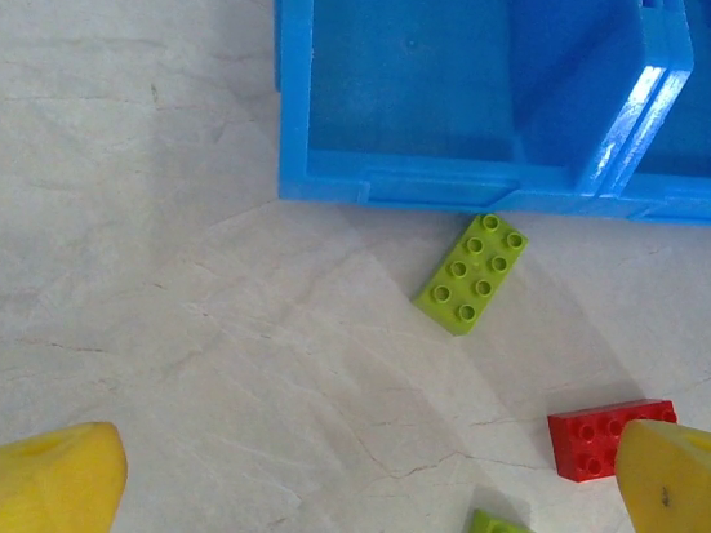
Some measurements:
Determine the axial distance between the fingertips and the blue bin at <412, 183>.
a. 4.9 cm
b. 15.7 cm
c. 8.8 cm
b.
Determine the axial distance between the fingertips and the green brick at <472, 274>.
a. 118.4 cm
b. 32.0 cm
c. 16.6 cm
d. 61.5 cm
c.
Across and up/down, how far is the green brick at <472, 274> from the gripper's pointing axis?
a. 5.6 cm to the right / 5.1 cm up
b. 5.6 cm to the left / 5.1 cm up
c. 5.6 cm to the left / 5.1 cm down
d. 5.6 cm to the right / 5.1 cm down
d.
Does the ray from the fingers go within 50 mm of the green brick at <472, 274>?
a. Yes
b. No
b.
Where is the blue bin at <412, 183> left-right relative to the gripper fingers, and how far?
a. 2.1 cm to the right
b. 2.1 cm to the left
a.
